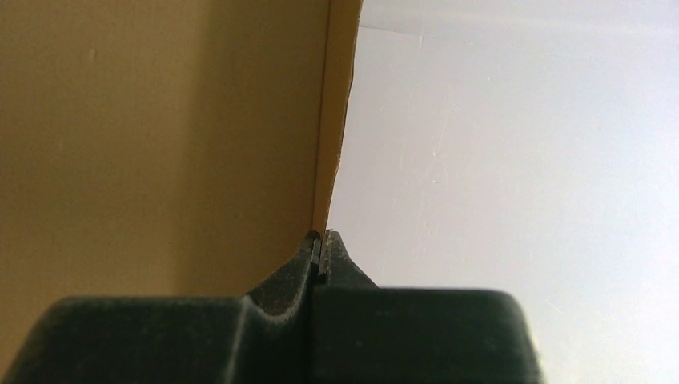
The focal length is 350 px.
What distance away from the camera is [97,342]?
3.0 cm

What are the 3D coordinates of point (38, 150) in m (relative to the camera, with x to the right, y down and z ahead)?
(-0.160, -0.024, 0.182)

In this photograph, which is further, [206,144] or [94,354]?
[206,144]

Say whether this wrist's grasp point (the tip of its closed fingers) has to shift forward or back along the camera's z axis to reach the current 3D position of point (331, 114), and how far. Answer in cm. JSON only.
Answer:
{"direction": "forward", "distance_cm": 2.9}

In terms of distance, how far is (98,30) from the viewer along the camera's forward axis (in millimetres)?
173

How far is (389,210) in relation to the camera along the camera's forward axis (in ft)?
1.74

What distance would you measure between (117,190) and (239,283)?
82 mm

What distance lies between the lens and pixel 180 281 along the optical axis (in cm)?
19.2

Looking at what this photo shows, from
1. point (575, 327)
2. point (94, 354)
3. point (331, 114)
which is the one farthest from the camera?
point (575, 327)

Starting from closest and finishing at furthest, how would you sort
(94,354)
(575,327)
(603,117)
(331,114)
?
(94,354) → (331,114) → (603,117) → (575,327)

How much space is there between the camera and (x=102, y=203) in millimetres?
184

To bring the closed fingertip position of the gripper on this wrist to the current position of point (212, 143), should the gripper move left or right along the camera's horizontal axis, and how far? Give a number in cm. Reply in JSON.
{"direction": "left", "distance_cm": 6.0}

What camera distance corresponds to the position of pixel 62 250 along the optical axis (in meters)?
0.18

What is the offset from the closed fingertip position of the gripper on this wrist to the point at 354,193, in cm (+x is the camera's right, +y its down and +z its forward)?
(3.0, -2.1, 38.7)

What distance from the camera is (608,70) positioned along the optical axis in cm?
46.1

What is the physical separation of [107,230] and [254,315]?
7.39 inches

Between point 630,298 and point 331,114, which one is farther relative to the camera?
point 630,298

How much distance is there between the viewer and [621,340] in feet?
1.61

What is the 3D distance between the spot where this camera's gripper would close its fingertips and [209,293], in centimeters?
8.5

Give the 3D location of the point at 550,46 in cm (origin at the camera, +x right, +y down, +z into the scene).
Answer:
(28.9, -20.6, 47.3)

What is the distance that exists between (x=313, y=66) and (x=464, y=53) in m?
0.39

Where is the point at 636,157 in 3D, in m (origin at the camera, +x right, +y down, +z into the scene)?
(0.400, -0.052, 0.464)

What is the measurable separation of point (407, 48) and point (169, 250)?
44.5cm

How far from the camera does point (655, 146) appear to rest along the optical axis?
0.46 metres

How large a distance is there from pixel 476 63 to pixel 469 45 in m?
0.03

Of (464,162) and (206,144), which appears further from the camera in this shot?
(464,162)

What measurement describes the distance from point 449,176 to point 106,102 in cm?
43.6
